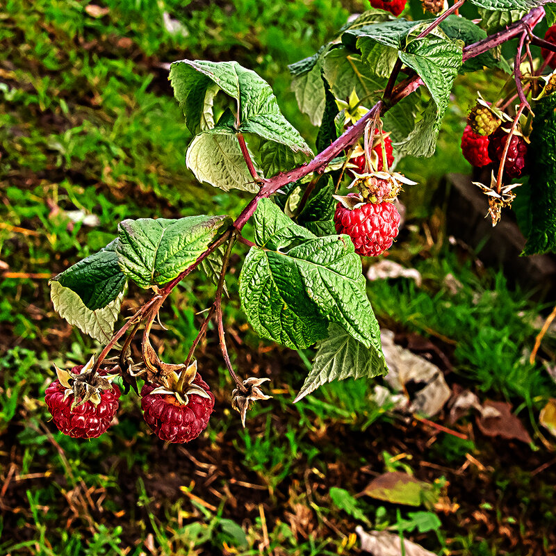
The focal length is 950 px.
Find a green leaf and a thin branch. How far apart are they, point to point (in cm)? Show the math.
Green leaf: at (304, 283), depth ≈ 23.8 cm
Thin branch: at (221, 322), depth ≈ 23.1 cm
Difference across the image ≈ 2.2 cm
Depth difference = 23.8 - 23.1 = 0.7 cm
Distance = √(difference across the image² + depth difference²) = √(2.2² + 0.7²) = 2.3 cm
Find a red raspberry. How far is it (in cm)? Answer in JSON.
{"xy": [83, 413], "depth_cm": 25.5}
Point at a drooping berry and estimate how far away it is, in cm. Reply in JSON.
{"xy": [178, 409], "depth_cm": 25.5}
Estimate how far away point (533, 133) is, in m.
0.29
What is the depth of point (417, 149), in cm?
28.1
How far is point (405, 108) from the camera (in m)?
0.32
